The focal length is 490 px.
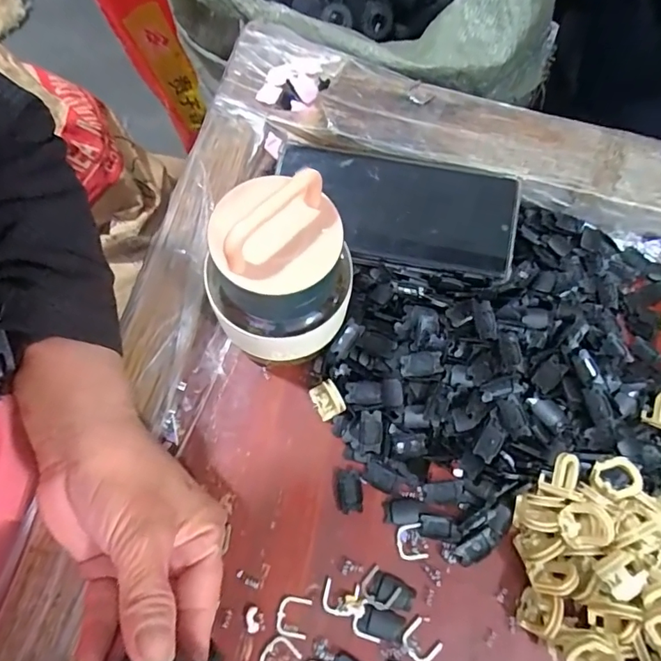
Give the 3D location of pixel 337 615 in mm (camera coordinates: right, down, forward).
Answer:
(4, 153, 272)

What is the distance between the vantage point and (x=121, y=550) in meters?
0.210

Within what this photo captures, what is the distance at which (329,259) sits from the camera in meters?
0.220

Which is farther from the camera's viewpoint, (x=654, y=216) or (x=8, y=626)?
(x=654, y=216)

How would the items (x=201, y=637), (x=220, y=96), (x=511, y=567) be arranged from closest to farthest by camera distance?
(x=201, y=637) → (x=511, y=567) → (x=220, y=96)

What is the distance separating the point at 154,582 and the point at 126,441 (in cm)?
6.0

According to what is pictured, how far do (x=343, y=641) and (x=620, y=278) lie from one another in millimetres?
289

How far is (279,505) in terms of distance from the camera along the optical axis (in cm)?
28.8

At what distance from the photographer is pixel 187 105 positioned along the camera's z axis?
34.76 inches

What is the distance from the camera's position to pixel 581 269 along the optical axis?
0.324 meters

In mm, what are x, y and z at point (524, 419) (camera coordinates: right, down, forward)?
(112, 51, 280)

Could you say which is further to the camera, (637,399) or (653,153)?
(653,153)

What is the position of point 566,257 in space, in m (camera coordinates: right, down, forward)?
(0.161, -0.050, 0.326)

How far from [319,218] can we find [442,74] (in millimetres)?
255

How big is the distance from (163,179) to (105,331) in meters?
0.740

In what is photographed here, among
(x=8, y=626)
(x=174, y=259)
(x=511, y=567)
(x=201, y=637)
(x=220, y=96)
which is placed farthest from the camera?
(x=220, y=96)

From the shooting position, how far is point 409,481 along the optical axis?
11.48 inches

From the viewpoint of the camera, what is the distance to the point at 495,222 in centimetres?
31.6

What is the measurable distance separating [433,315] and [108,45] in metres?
1.530

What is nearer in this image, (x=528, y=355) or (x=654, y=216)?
(x=528, y=355)

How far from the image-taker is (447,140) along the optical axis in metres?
0.333

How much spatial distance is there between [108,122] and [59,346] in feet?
2.348

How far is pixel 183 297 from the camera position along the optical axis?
0.307 meters
